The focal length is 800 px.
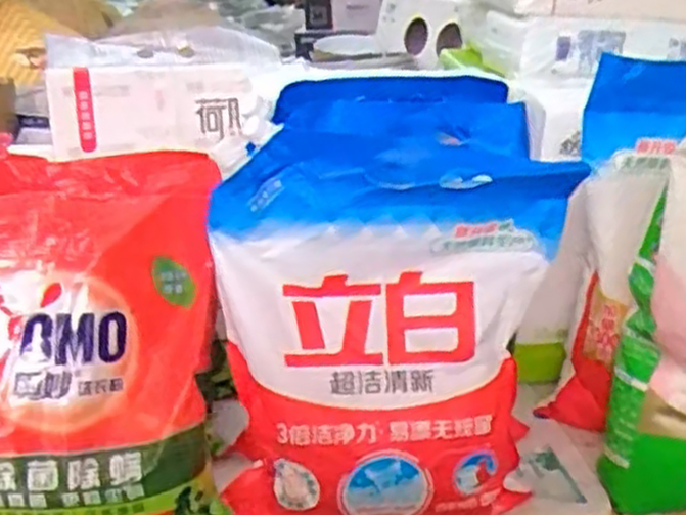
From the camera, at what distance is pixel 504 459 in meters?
0.729

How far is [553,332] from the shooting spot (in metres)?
0.903

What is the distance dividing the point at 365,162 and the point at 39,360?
0.305 m

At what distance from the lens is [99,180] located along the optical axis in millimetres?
790

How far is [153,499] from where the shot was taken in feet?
2.204

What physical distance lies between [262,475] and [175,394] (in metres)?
0.116

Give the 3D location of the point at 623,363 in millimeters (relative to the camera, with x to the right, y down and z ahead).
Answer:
(262, 100, 733)

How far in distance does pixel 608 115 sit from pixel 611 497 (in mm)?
368

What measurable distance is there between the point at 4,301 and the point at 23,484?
146 mm

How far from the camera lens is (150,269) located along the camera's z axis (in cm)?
68.7

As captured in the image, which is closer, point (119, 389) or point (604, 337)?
point (119, 389)

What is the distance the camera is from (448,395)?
0.676 metres

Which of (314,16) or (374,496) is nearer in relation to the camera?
(374,496)

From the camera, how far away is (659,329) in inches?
26.89

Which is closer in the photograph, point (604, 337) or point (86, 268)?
point (86, 268)

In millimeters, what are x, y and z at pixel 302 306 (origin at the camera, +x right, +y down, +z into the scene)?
(-35, 42, 694)

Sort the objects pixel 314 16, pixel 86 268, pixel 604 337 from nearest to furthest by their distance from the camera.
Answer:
1. pixel 86 268
2. pixel 604 337
3. pixel 314 16

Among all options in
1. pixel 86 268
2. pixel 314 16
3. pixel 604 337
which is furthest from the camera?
pixel 314 16

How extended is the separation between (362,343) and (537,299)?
29.0 cm

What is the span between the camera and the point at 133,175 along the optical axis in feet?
2.597

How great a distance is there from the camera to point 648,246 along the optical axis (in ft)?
2.288

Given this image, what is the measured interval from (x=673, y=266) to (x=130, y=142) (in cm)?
62.1

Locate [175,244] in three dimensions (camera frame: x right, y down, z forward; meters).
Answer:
(-0.144, -0.012, 0.700)
